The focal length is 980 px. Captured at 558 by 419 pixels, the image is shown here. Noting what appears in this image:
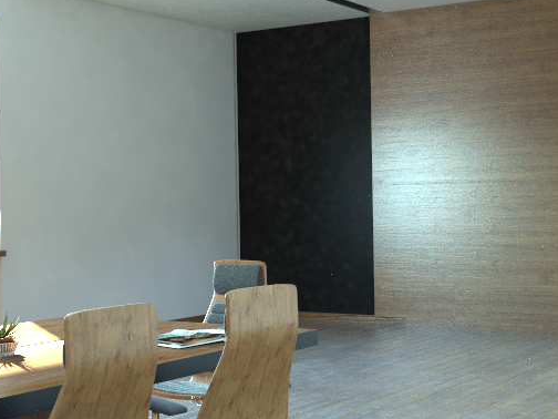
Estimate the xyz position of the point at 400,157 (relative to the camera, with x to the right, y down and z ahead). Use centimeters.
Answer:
(143, -61, 1148)

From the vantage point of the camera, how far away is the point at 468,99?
35.9 ft

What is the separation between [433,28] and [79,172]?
4268 mm

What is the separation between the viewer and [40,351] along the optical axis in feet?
15.3

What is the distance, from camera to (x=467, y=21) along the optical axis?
1095cm

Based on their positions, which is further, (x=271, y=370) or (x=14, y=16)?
(x=14, y=16)

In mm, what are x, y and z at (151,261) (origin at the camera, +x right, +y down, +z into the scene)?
(-1480, 604, 11736)

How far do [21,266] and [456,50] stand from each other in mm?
5231

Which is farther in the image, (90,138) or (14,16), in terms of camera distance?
(90,138)

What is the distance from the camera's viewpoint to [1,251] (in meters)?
9.96

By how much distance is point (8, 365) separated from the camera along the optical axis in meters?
4.29

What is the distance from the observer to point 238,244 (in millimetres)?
13005

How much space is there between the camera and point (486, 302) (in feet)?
35.6

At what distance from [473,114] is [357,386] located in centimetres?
429

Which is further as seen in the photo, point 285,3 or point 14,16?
point 285,3

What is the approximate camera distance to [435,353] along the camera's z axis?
935 centimetres

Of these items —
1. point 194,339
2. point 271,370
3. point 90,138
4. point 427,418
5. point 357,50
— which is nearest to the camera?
point 271,370

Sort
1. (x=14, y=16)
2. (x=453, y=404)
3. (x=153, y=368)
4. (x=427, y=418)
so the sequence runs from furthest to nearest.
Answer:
(x=14, y=16), (x=453, y=404), (x=427, y=418), (x=153, y=368)

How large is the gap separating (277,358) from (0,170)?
6584 mm

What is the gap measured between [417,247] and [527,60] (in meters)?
2.49

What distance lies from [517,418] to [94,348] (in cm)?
393

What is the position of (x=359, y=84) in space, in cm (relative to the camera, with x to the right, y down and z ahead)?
(98, -152, 1192)

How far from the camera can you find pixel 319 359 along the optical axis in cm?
919
